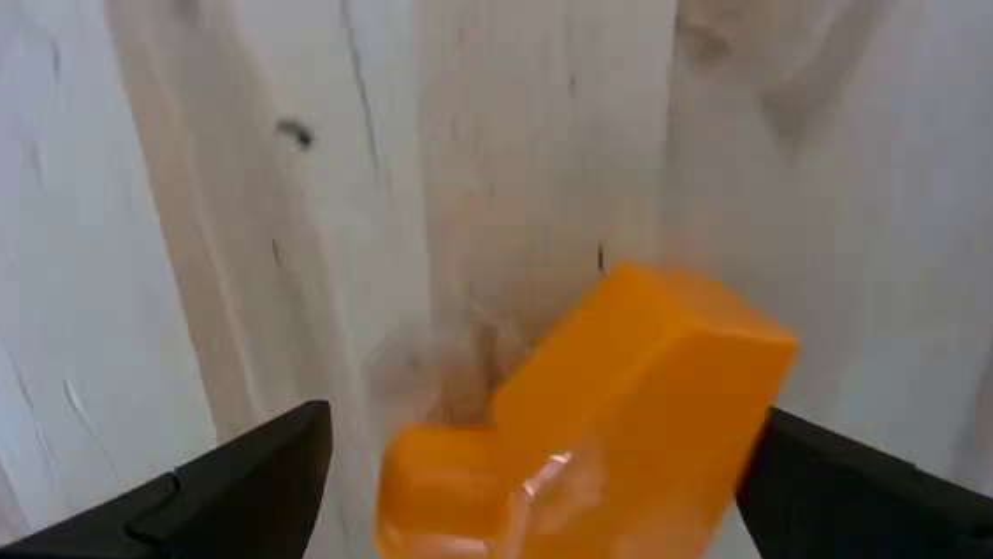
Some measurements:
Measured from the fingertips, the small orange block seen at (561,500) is 2.0 centimetres away.
